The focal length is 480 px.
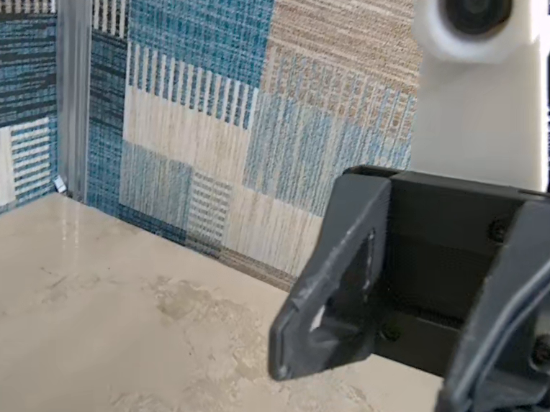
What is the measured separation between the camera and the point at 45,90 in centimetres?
79.0

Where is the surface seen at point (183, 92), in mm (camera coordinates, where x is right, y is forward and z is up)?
(-134, 762, 156)

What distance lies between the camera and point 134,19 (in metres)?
0.752

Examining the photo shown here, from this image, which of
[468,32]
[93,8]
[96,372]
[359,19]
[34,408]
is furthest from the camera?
[93,8]

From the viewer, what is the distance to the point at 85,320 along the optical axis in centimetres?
58.8

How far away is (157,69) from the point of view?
0.764 metres

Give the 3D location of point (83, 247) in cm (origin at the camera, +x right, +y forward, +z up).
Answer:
(-26.8, 71.5, -5.9)

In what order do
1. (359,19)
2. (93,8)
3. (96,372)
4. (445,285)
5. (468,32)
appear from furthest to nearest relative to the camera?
(93,8) > (359,19) > (96,372) > (445,285) > (468,32)

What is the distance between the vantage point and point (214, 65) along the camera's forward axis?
72.8 cm

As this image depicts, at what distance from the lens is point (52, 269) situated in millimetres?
659

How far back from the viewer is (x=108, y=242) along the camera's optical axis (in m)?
0.738

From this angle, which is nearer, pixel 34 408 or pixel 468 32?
pixel 468 32

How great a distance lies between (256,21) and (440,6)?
0.564m

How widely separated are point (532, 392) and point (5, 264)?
2.156ft

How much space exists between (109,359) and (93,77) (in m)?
0.448

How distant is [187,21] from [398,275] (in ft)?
2.037

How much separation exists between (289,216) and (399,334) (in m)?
0.578

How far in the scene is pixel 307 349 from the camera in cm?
13.5

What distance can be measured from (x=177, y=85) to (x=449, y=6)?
2.126ft

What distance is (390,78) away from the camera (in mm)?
640

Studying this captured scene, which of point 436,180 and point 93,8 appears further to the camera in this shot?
point 93,8

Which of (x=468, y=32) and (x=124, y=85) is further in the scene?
(x=124, y=85)

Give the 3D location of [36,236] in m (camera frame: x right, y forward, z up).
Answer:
(-0.330, 0.716, -0.043)
